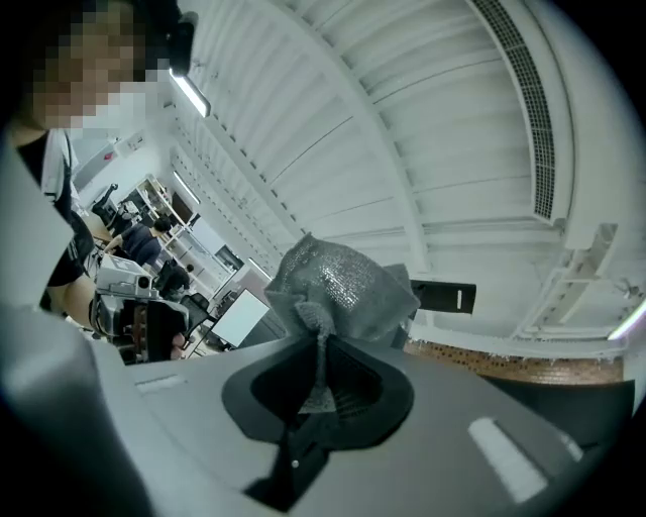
(1) Tell me how far it is between the spot at [289, 354] and the cloth at [338, 287]. [meters]
Solution: Roughly 0.06 m.
(2) Checking: how far is the spot at [428, 296] from the spot at [226, 316] (meters)?
Solution: Roughly 2.66 m.
(3) Estimate how far the spot at [433, 195] lies from the spot at [234, 208] in the physical scene. [meters]
Solution: Roughly 3.60 m.
(4) Okay, the cloth at [338, 287] versus the spot at [234, 208]: which one's closer to the camera?
Solution: The cloth at [338, 287].
(5) Tell me how far into the scene the spot at [289, 354] sits, measured from the camera. [meters]
Solution: Roughly 0.07 m.
(6) is the spot at [205, 163] nearer to camera compared to the spot at [433, 195]
Solution: No.
(7) Which one is less deep in the scene, the spot at [226, 316] or the spot at [428, 296]?
Solution: The spot at [428, 296].
(8) Estimate depth: the spot at [247, 269]. [meters]
Solution: Roughly 4.84 m.
